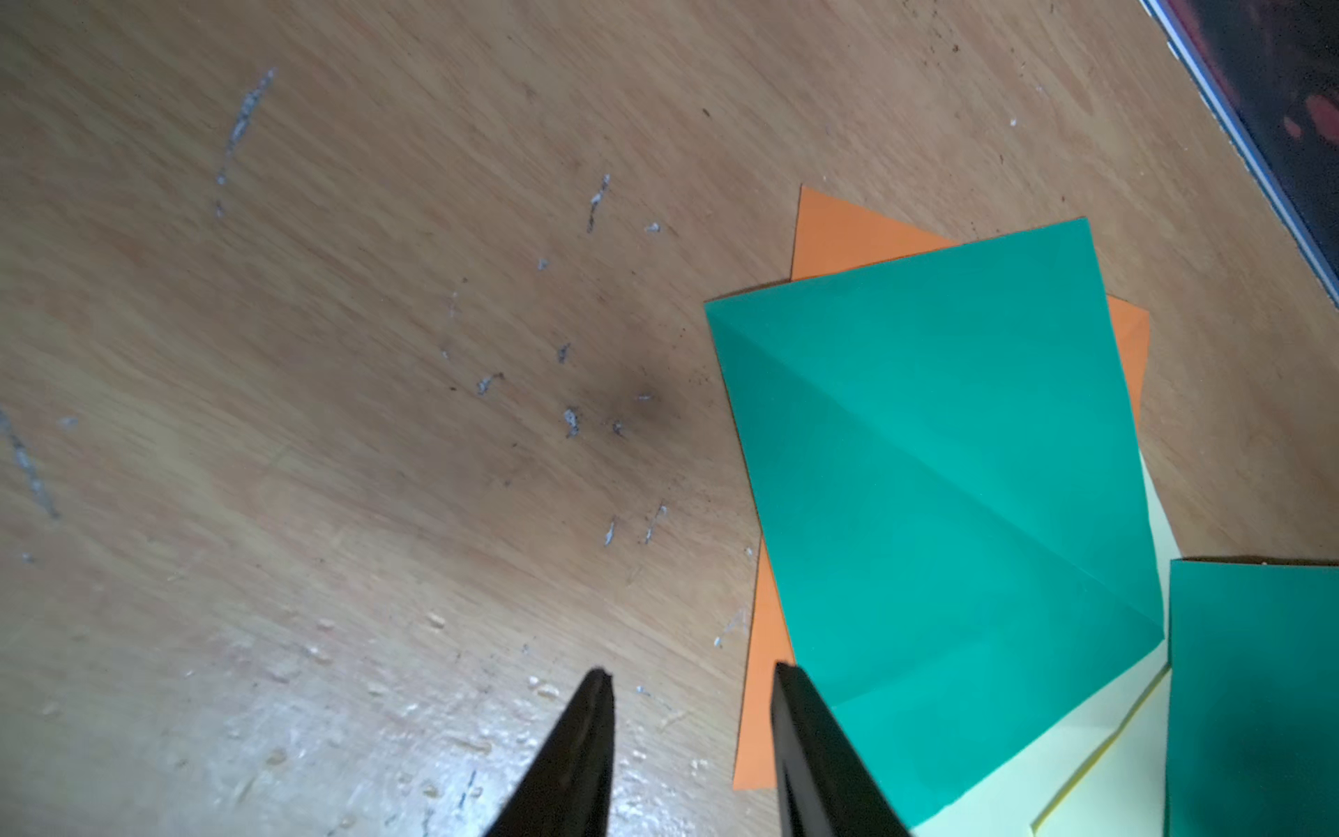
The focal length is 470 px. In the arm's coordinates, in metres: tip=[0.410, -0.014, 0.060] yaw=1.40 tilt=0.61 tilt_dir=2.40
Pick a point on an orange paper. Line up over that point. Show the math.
Orange paper: at (848, 236)
Going straight down, the gripper lands at: (626, 606)
Error right in the image ≈ 0.080 m
Error up in the image ≈ 0.116 m
Image right, in the arm's axes = (cos(yaw), sin(yaw)) = (cos(1.40), sin(1.40)) = (0.170, 0.985)
Image up, in the arm's axes = (-sin(yaw), cos(yaw)) = (-0.985, 0.170)
Move = error right · image right + error up · image up = 0.080 · (0.170, 0.985) + 0.116 · (-0.985, 0.170) = (-0.101, 0.099) m
Goal = tip + move = (0.410, -0.014) + (-0.101, 0.099) = (0.309, 0.085) m
Length of the move = √((-0.101)² + 0.099²) = 0.141 m
Lined up already (within 0.02 m)? 0.141 ≥ 0.02, so no
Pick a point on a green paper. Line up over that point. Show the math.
Green paper: at (927, 381)
Going straight down, the gripper lands at: (626, 606)
Error right in the image ≈ 0.117 m
Error up in the image ≈ 0.068 m
Image right, in the arm's axes = (cos(yaw), sin(yaw)) = (cos(1.40), sin(1.40)) = (0.170, 0.985)
Image up, in the arm's axes = (-sin(yaw), cos(yaw)) = (-0.985, 0.170)
Move = error right · image right + error up · image up = 0.117 · (0.170, 0.985) + 0.068 · (-0.985, 0.170) = (-0.047, 0.127) m
Goal = tip + move = (0.410, -0.014) + (-0.047, 0.127) = (0.363, 0.113) m
Length of the move = √((-0.047)² + 0.127²) = 0.135 m
Lined up already (within 0.02 m)? 0.135 ≥ 0.02, so no
